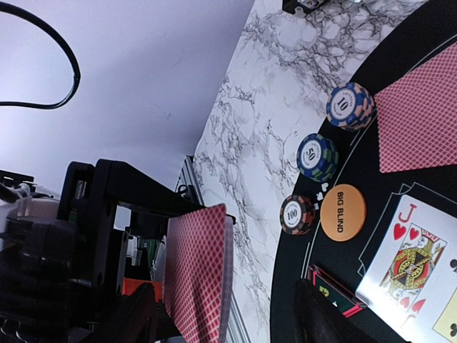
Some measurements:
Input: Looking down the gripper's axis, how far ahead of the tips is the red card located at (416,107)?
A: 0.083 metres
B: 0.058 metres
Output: A
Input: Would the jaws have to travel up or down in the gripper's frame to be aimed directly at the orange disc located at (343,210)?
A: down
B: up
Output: A
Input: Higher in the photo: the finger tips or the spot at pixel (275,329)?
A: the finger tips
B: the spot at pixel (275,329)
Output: A
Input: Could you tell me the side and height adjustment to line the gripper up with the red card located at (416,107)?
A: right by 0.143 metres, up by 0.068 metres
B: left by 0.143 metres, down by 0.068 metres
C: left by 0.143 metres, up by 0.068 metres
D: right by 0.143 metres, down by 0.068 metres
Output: A
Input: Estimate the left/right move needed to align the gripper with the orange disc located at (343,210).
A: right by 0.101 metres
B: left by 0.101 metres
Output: A
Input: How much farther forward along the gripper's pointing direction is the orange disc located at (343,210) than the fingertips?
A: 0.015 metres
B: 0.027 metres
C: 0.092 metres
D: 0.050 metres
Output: C
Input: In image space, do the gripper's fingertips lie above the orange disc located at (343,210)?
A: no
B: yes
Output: A
